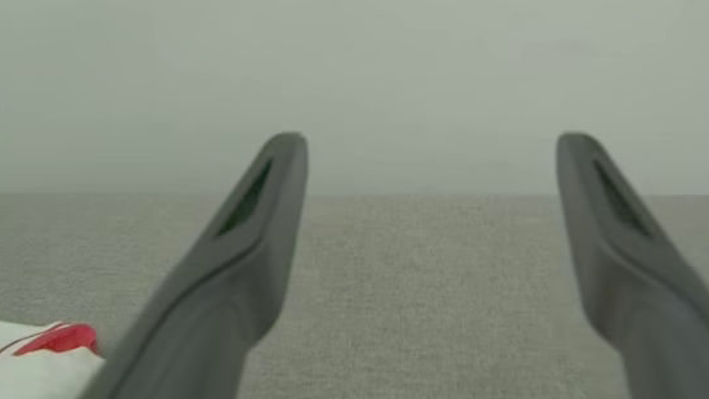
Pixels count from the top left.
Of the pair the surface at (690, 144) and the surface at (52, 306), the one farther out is the surface at (690, 144).
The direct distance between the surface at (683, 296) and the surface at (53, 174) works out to 0.728 meters.
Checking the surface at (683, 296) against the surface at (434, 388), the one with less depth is the surface at (683, 296).
